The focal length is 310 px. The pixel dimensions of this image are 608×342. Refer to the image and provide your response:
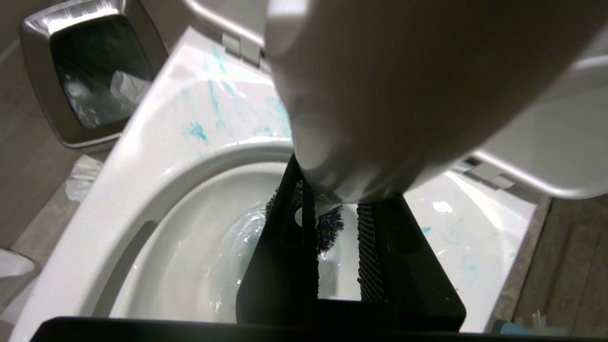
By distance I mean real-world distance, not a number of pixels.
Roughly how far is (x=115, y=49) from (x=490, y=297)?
0.650 meters

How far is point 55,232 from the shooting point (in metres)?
0.678

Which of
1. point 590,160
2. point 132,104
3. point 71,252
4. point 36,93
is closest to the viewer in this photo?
point 590,160

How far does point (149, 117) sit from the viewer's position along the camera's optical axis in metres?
0.302

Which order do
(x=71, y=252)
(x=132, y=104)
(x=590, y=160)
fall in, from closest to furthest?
(x=590, y=160) → (x=71, y=252) → (x=132, y=104)

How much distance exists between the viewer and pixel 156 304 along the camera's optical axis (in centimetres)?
36.4

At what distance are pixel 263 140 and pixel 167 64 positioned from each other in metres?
0.126

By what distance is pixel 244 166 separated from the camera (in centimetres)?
35.3

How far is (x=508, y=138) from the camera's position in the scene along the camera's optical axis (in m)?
0.250

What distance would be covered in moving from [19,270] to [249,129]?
2.155ft

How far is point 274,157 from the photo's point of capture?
1.131 feet

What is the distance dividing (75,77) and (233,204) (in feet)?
1.078

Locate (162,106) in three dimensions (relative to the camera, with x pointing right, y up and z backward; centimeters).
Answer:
(-14.0, 6.1, -30.5)

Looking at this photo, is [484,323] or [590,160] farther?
[484,323]

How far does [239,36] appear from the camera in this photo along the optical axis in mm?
289

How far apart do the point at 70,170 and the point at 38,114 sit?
0.172 metres

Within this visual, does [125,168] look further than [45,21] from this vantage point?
No

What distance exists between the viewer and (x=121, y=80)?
1.842ft

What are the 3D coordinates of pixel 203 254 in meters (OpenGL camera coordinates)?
(-0.131, -0.113, -0.403)

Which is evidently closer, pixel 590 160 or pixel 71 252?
pixel 590 160

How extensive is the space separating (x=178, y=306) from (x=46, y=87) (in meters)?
0.352

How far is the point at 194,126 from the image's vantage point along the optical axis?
0.304m

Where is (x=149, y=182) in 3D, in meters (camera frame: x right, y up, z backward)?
(-0.144, -0.013, -0.288)
